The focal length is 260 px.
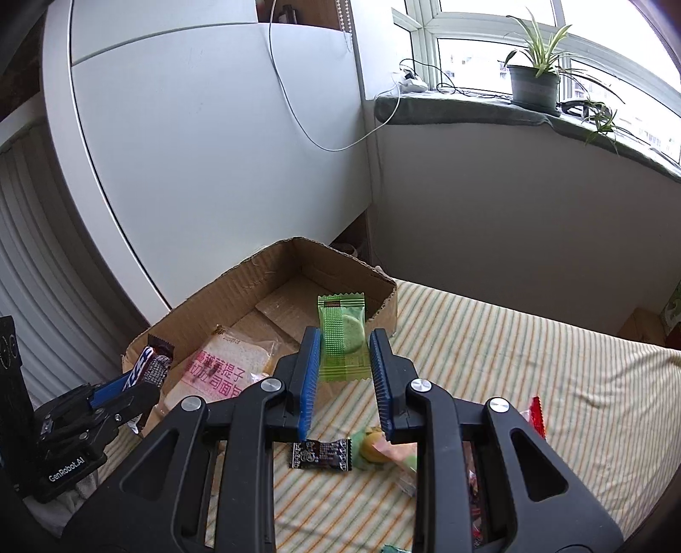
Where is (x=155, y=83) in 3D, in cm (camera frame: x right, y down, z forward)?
(-23.6, -23.3, 20.2)

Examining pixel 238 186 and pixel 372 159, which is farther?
pixel 372 159

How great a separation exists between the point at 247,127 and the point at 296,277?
255mm

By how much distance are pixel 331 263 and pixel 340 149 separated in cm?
40.1

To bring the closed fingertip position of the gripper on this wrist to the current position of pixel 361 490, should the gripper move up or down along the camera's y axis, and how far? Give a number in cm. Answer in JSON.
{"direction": "down", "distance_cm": 13.5}

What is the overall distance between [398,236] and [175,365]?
705mm

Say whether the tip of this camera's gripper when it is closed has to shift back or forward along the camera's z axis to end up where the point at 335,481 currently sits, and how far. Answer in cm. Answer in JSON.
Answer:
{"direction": "forward", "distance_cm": 2.8}

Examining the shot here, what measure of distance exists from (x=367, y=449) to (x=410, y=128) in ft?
2.183

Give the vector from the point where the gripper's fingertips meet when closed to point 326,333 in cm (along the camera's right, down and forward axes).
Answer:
(-0.9, -0.5, -0.4)

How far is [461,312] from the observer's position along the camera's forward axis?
269mm

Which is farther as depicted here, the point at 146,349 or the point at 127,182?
the point at 127,182

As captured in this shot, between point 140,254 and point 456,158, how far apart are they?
0.667 metres

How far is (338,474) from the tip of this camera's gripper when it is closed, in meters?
0.132

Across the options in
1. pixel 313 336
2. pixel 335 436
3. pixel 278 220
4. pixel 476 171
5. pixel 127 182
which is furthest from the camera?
pixel 476 171

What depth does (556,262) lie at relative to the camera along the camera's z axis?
533 mm

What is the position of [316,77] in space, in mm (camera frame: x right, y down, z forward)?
(-54, -399, 439)

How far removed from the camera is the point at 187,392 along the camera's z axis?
18.8 cm

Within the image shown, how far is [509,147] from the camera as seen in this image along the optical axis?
465 mm

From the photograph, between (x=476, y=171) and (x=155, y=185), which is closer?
(x=155, y=185)

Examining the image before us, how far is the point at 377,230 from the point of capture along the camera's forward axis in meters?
0.847

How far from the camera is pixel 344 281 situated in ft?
0.972

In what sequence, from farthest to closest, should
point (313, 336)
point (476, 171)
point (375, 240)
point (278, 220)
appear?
point (375, 240), point (476, 171), point (278, 220), point (313, 336)

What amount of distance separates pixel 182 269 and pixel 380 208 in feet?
1.981

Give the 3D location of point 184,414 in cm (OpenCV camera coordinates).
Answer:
(-4.7, 4.3, 5.9)

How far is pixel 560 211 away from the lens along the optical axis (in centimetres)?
46.3

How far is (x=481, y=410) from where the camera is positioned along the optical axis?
66 mm

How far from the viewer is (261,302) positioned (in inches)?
12.57
